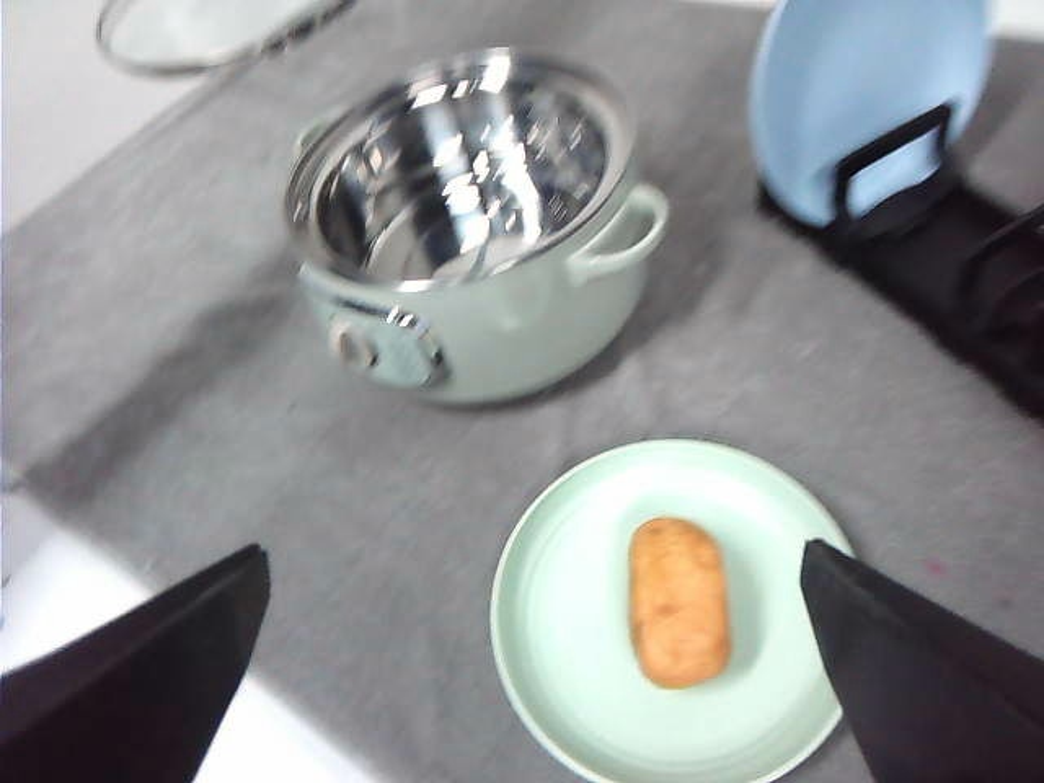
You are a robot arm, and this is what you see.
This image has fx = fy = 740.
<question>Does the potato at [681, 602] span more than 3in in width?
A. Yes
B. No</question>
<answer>B</answer>
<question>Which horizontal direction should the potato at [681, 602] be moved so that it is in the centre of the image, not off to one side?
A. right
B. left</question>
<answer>B</answer>
